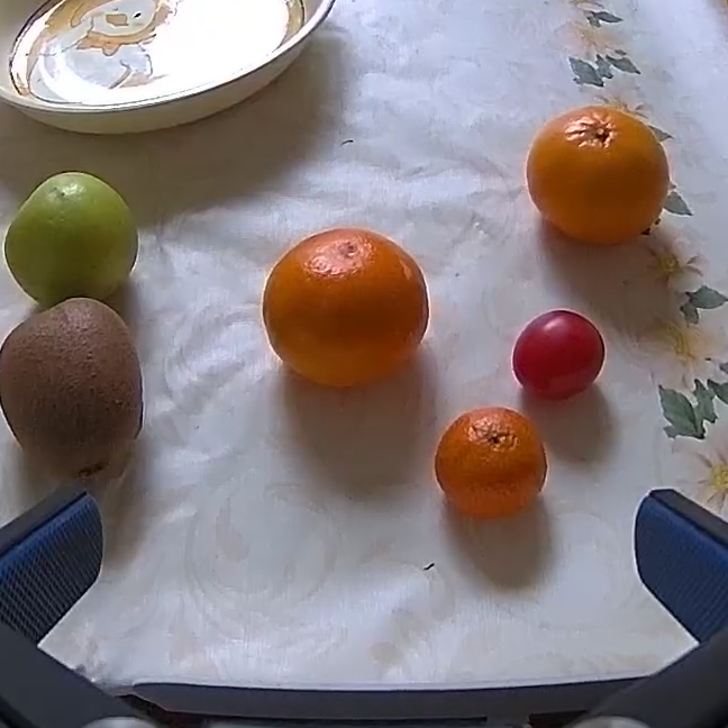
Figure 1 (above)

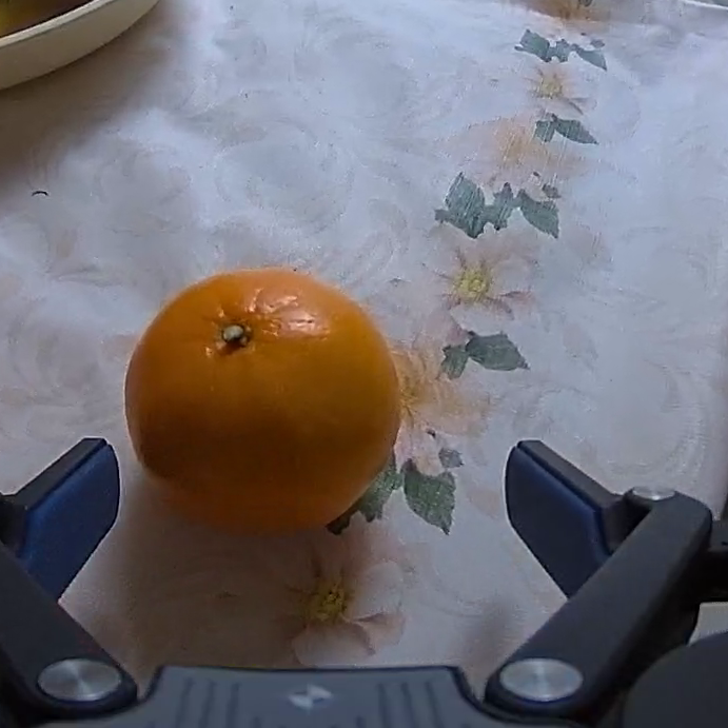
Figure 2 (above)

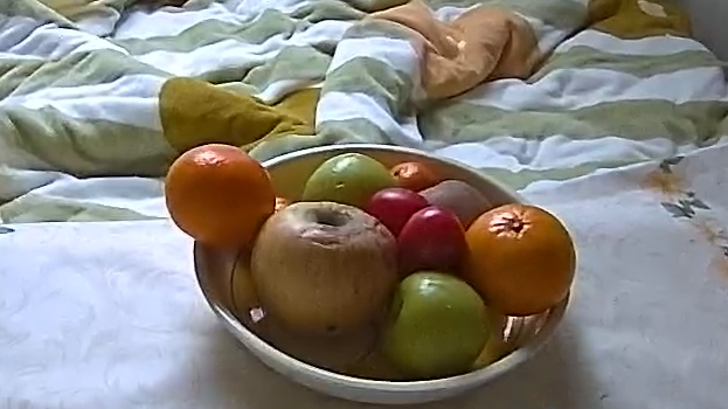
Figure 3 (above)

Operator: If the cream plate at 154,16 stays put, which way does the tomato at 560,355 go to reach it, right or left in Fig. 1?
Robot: left
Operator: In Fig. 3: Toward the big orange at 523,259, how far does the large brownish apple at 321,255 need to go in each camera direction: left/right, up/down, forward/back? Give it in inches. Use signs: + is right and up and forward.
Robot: [+3.7, -0.1, +0.0]
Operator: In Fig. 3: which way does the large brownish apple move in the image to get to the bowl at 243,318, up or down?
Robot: down
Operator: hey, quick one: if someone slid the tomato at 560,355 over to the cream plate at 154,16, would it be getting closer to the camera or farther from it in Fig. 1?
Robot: farther
